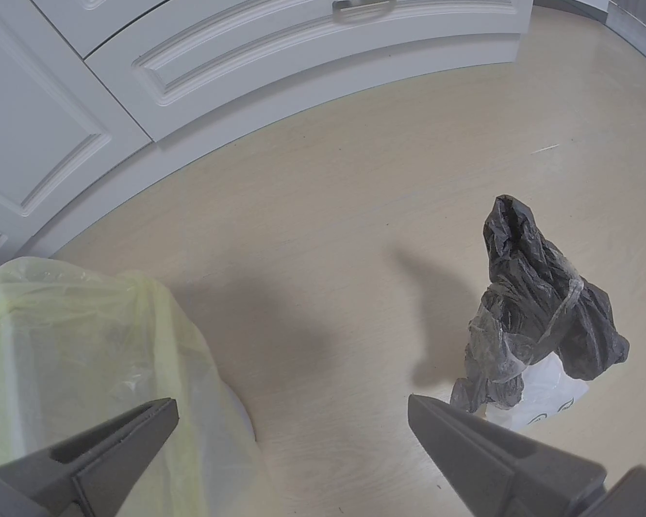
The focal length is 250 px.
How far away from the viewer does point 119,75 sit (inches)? Roughly 9.4in.
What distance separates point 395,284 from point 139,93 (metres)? Approximately 0.447m.
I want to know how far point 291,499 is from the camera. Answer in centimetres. Its depth is about 19.6cm.
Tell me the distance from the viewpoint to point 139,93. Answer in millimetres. About 277mm from the camera.
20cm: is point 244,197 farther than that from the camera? Yep.
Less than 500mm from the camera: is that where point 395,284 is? Yep.
